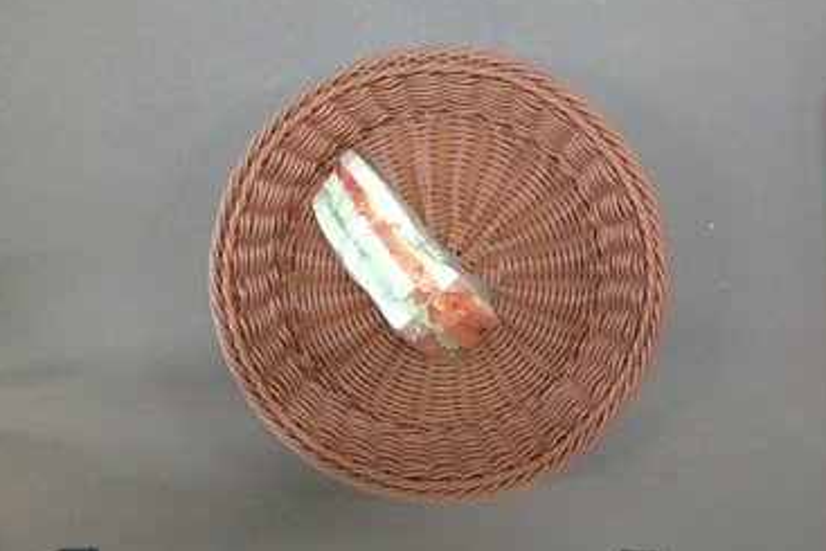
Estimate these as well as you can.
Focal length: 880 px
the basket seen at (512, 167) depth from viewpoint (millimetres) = 594
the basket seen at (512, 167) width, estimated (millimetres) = 291
